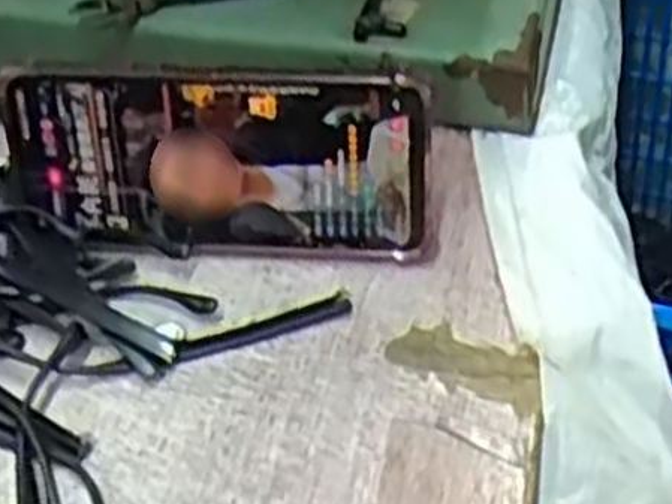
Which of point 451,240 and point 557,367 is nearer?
point 557,367

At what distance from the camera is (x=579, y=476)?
1.403 ft

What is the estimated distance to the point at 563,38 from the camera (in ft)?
1.841

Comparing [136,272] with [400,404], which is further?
[136,272]

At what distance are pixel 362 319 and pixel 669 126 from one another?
1006 millimetres

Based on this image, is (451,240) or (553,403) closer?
(553,403)

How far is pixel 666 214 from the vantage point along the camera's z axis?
1.455m

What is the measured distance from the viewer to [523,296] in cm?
45.4

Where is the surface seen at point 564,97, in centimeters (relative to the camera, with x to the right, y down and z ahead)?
(10.6, -7.1, 52.9)

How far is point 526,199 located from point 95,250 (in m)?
0.177

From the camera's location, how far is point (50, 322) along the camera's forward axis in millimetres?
461

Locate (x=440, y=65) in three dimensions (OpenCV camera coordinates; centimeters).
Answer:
(4.5, -8.1, 50.2)

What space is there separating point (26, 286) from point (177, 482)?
0.102 metres

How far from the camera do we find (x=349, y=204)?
46.3 cm

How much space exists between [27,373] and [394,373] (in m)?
0.135

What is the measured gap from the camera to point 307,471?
1.369 ft

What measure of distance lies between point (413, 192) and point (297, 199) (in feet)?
0.153

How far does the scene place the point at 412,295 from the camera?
0.465 m

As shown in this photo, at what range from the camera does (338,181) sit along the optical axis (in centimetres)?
45.9

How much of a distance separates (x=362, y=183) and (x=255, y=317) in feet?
0.221

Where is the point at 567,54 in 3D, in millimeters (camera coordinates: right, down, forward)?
(112, -96, 554)
